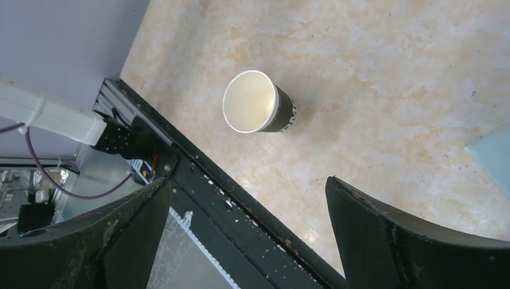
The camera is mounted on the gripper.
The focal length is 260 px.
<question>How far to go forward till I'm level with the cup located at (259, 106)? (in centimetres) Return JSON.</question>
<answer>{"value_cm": 25.8}</answer>
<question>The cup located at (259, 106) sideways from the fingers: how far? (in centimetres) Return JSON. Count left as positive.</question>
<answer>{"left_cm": -1.2}</answer>
